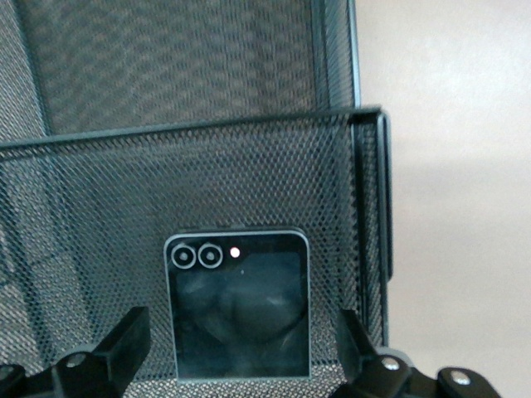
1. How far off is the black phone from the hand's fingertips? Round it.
roughly 2 cm
